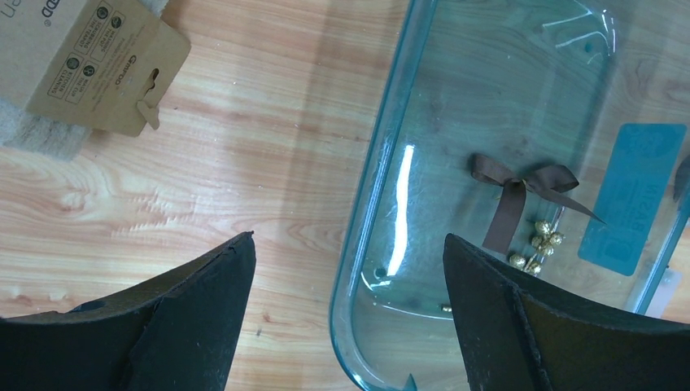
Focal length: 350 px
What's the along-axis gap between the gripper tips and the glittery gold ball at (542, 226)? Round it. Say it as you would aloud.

ten centimetres

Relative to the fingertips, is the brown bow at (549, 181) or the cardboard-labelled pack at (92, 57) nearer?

the cardboard-labelled pack

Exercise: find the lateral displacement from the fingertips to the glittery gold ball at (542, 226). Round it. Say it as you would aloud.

seventeen centimetres to the right

